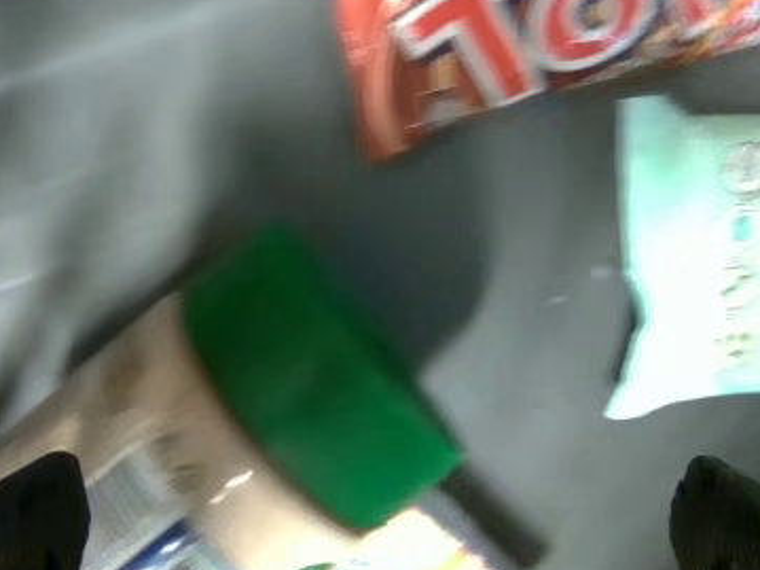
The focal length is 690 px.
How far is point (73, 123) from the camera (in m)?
0.162
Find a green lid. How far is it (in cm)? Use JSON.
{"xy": [312, 382], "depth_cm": 11.9}
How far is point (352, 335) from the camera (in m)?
0.125
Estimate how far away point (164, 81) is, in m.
0.163
